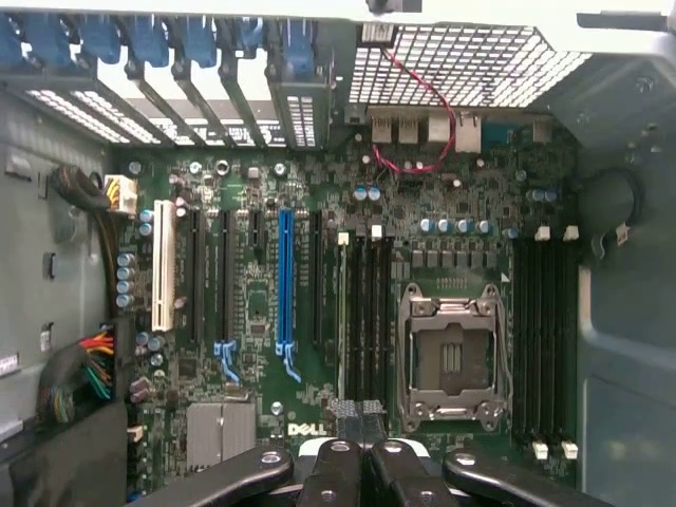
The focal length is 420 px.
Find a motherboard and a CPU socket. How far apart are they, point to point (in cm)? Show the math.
Motherboard: pixel (301, 287), depth ~ 29.0 cm
CPU socket: pixel (451, 359), depth ~ 29.0 cm
Gap in the image plane ~ 11.6 cm
Depth gap = 29.0 - 29.0 = 0.0 cm
Straight-line distance = sqrt(gap in the image plane**2 + depth gap**2) = sqrt(11.6**2 + 0.0**2) = 11.6 cm
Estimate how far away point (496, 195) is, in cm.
29.6
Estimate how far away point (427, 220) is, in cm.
28.5
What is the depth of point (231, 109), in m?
0.219
